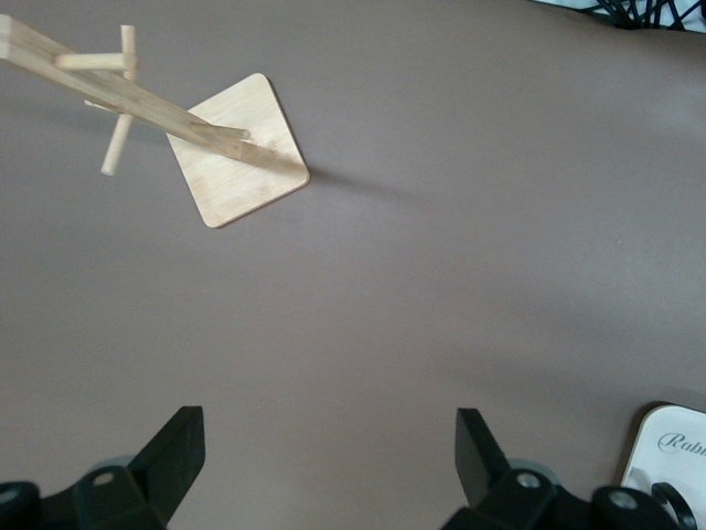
what is distance of point (658, 410) to the camera Answer: 20.2 inches.
Could you figure out which of point (129, 381) and point (512, 85) is farther away? Answer: Point (129, 381).
Find the distance between point (40, 141) and the camera. Answer: 24.7 inches.
Is point (355, 464) less than 10 inches from the camera? Yes or no? Answer: No.
the depth at point (348, 129)? Answer: 21.9 inches.
In this picture, how far from the camera is point (168, 403)? Answer: 24.6 inches.
How far does point (129, 381) sit from point (348, 129)? Answer: 19.0 inches.
